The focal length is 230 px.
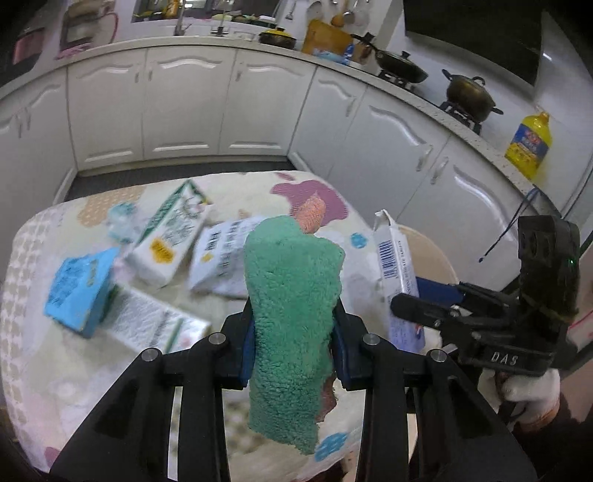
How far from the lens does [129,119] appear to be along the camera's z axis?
0.825m

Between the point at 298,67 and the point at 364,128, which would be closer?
the point at 364,128

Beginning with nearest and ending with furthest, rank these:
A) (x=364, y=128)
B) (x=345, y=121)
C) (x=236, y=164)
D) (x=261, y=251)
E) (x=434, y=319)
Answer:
(x=261, y=251)
(x=434, y=319)
(x=364, y=128)
(x=345, y=121)
(x=236, y=164)

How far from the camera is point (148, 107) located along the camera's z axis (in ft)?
2.750

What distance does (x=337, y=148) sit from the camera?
3.387 feet

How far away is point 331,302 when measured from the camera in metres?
0.095

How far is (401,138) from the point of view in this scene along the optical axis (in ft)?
2.309

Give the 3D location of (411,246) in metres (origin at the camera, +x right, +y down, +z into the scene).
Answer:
(0.325, 0.006, 0.567)

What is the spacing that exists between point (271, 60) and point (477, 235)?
1.219 meters

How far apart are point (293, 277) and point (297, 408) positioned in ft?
0.194

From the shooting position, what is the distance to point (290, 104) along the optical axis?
1179 millimetres

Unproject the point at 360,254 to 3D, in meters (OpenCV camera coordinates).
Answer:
(0.098, 0.016, 0.324)

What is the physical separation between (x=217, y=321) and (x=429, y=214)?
28.64 inches

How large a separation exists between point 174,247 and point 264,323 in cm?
15.8

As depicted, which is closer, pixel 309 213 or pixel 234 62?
pixel 309 213

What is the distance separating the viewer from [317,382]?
0.285ft

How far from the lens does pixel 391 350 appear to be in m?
0.072

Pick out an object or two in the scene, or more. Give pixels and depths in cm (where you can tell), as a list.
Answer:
- white pack [222, 256]: 21.4 cm
- blue box [80, 289]
- yellow oil bottle [528, 145]
- green fluffy cloth [293, 297]: 9.2 cm
- green-and-white carton [171, 237]: 20.2 cm
